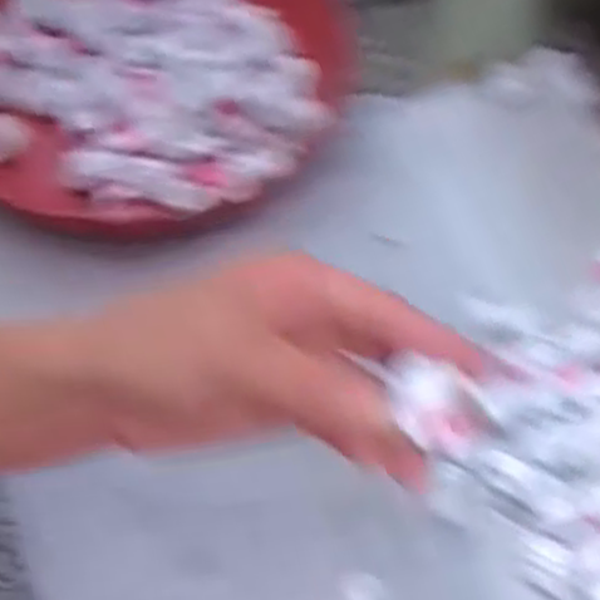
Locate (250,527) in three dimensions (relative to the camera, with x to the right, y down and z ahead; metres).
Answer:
(-0.022, 0.103, 0.450)

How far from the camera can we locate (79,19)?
0.631m

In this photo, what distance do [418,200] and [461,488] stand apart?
177mm

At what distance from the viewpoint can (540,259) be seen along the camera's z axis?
527 mm

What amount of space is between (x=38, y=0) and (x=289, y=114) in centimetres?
19.0

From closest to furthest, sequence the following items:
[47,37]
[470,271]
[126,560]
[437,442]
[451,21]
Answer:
[437,442]
[126,560]
[470,271]
[47,37]
[451,21]

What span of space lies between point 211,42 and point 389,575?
33.3cm

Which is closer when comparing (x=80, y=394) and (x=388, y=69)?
(x=80, y=394)

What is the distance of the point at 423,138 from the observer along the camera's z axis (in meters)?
0.581

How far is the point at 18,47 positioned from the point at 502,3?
0.312 metres

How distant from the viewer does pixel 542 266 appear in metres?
0.523

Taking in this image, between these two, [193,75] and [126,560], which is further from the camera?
[193,75]

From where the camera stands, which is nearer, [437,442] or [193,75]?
[437,442]

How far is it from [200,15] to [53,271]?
8.10 inches

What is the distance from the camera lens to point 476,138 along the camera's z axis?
0.578 metres

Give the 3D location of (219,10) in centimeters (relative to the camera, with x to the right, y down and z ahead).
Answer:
(-5.0, -18.0, 63.1)

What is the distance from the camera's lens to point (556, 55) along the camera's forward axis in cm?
60.4

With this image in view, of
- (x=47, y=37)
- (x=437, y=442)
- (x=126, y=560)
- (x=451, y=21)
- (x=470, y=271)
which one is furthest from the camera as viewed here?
(x=451, y=21)

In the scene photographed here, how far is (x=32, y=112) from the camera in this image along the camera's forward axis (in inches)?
23.10

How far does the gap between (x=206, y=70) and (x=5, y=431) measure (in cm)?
27.9

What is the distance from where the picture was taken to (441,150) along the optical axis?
1.895 ft

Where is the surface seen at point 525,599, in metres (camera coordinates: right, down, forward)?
(0.098, 0.131, 0.430)

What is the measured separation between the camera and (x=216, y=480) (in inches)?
18.24
